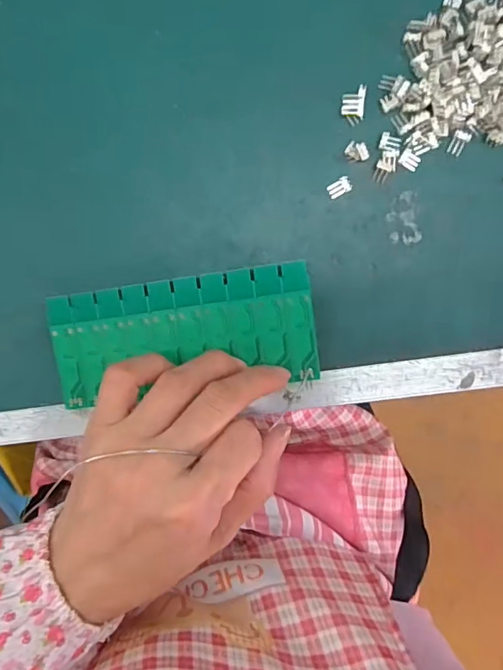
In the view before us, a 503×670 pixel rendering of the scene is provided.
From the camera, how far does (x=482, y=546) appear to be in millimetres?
1083

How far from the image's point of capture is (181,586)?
0.289 metres

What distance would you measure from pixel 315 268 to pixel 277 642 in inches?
7.57

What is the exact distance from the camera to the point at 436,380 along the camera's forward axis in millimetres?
266

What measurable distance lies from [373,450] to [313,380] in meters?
0.165

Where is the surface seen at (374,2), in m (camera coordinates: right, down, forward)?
(0.060, -0.165, 0.247)

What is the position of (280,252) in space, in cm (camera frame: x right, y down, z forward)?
(1.4, -4.4, 25.9)

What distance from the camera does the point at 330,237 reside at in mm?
260

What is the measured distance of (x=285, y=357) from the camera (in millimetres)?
258

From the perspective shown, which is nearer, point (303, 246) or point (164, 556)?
point (164, 556)

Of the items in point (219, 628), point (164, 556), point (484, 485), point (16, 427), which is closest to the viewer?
point (164, 556)

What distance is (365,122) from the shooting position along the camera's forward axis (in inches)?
9.94

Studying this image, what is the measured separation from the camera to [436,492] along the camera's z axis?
3.694ft

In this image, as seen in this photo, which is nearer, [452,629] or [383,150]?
[383,150]

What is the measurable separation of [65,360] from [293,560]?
17.7 centimetres

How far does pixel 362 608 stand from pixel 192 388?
0.156 metres

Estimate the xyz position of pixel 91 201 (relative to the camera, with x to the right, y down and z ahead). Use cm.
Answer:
(-9.7, -8.0, 28.0)

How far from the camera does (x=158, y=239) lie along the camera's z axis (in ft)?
0.899

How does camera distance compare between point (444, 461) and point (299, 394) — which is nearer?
point (299, 394)

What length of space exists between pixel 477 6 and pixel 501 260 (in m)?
0.122

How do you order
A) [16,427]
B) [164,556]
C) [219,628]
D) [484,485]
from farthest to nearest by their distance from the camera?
1. [484,485]
2. [16,427]
3. [219,628]
4. [164,556]

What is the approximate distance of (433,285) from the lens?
26.7 cm

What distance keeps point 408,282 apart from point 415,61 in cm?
10.8
